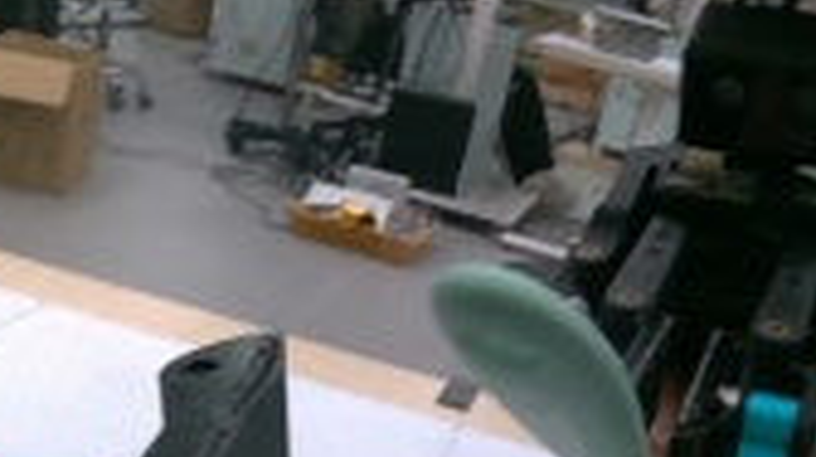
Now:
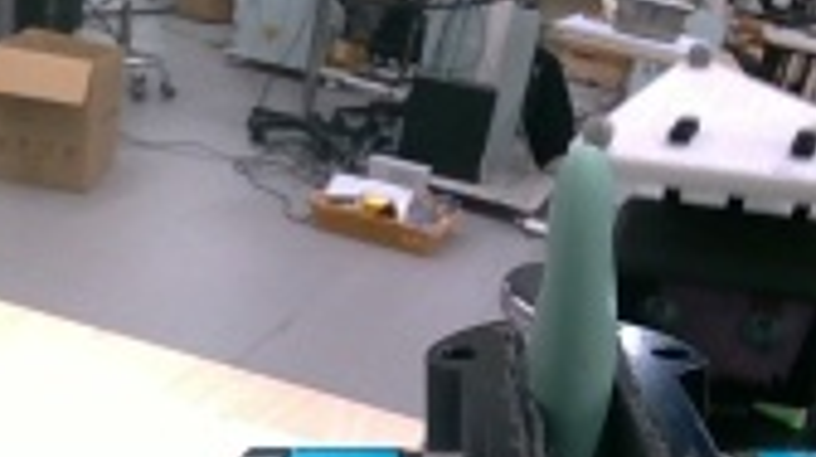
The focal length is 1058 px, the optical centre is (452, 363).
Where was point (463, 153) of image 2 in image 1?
[441, 166]
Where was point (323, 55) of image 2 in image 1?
[300, 71]
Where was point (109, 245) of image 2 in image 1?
[87, 247]
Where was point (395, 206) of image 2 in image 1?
[375, 215]
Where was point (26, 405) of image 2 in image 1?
[46, 342]
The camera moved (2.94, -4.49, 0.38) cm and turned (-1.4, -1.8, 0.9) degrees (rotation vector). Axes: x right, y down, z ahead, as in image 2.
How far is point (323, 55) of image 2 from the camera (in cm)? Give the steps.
In image 1: (300, 71)
Lens distortion: small
With the camera's turn undone = (300, 71) rotated by (1.4, 1.8, -0.9) degrees = (328, 46)
Parallax in y = 46 − 55 = -9 px, too small to triangulate
Estimated depth ≈ 395.9 cm
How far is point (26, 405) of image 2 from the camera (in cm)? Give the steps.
In image 1: (46, 342)
Lens distortion: small
With the camera's turn undone = (46, 342) rotated by (1.4, 1.8, -0.9) degrees = (83, 323)
Parallax in y = 323 − 405 = -82 px
Pixels from centre = 323 − 363 = -40 px
Depth = (focal length × move down − pixels from centre × move ahead) ÷ parallax = (1058 × (-4.49) − (-40) × 0.38) ÷ (-82) = (-4750.42 − (-15.2)) ÷ (-82) = -4735.22 ÷ (-82) = 57.7 cm
